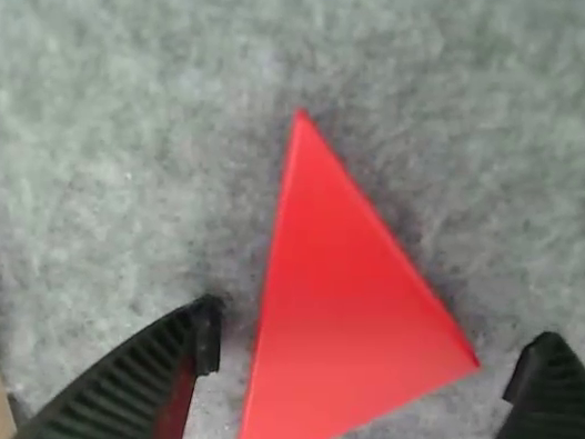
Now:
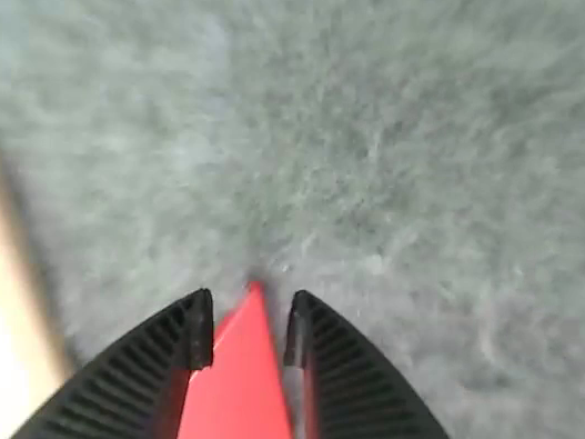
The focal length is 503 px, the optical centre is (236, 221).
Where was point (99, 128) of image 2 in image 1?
[90, 153]
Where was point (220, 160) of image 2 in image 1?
[238, 217]
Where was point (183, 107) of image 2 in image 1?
[204, 147]
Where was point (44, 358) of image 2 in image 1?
out of view
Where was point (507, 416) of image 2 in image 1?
out of view
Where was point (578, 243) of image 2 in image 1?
out of view
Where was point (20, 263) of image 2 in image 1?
out of view
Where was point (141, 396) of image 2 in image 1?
on the gripper
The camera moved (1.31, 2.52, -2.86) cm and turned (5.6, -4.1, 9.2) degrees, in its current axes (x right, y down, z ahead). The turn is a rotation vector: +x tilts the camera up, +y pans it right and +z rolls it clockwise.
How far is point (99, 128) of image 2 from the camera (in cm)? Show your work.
Match in image 1: (90, 153)
Lens distortion: small
Without the rotation = (90, 153) rotated by (-5.6, 4.1, -9.2) degrees = (124, 224)
Parallax in y = 224 - 128 = 96 px
Pixels from centre = 224 - 221 = 3 px
Depth = (focal length * move down - pixels from centre * move ahead) / parallax = (503 * 2.52 - 3 * (-2.86)) / 96 = (1267.56 - (-8.58)) / 96 = 1276.14 / 96 = 13.3 cm
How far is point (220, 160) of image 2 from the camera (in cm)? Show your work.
Match in image 1: (238, 217)
Lens distortion: small
Without the rotation = (238, 217) rotated by (-5.6, 4.1, -9.2) degrees = (277, 263)
Parallax in y = 263 - 160 = 103 px
Pixels from centre = 263 - 221 = 42 px
Depth = (focal length * move down - pixels from centre * move ahead) / parallax = (503 * 2.52 - 42 * (-2.86)) / 103 = (1267.56 - (-120.12)) / 103 = 1387.68 / 103 = 13.5 cm
